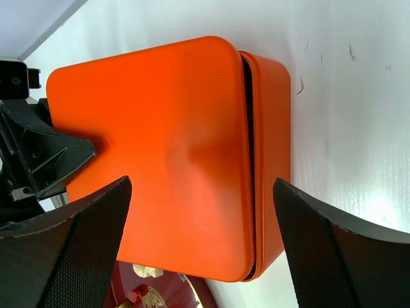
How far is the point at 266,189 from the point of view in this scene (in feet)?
0.623

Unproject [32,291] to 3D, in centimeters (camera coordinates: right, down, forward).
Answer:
(-4.7, 3.8, 6.8)

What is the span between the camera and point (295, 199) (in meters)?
0.113

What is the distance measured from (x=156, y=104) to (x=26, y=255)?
137 millimetres

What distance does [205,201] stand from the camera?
0.186m

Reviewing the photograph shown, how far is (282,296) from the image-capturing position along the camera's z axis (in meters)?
0.249

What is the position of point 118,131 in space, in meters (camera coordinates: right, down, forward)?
(-0.072, -0.018, 0.204)

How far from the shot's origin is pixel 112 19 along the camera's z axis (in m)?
0.368

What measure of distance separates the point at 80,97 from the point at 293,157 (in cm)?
19.1

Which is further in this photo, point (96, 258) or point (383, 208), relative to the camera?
point (383, 208)

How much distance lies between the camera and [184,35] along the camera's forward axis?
0.925 feet

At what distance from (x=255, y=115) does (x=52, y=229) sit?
5.50 inches

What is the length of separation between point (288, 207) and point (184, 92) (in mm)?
102

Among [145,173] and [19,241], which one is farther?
[145,173]

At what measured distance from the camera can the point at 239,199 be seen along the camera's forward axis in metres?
0.175

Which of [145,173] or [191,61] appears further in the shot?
[145,173]

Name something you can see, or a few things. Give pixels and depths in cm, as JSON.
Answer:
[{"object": "box", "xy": [272, 128], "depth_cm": 19.1}, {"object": "lid", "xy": [160, 141], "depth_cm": 19.0}]

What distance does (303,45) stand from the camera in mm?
203
